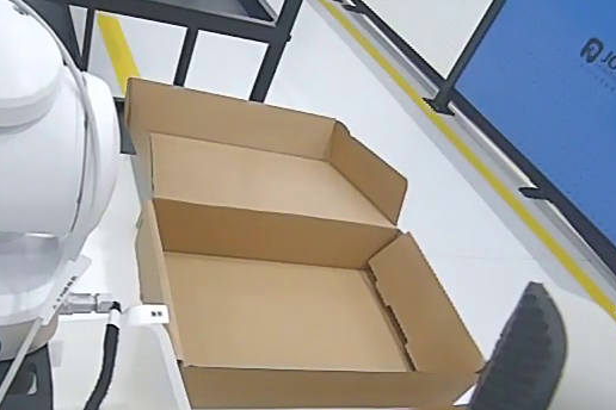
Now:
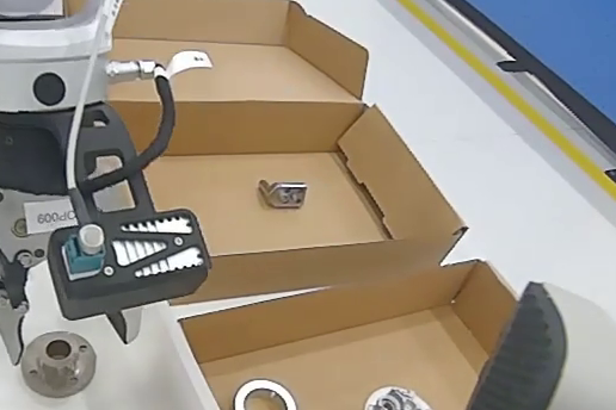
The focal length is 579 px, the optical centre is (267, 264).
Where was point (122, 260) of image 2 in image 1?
moved
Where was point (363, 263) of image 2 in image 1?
[384, 391]
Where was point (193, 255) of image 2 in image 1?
moved
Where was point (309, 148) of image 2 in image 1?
[341, 264]
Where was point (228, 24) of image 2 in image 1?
[275, 135]
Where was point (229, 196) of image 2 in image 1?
[260, 303]
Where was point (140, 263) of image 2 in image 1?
moved
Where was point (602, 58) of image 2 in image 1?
out of view
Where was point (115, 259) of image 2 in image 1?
moved
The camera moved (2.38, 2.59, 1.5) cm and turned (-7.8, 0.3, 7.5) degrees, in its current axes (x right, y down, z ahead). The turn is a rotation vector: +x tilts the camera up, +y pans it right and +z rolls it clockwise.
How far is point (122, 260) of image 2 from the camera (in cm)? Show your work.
In image 1: it moved, so can't triangulate
Depth: about 24.4 cm
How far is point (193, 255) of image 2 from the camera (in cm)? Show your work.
In image 1: it moved, so can't triangulate
Depth: about 25.6 cm
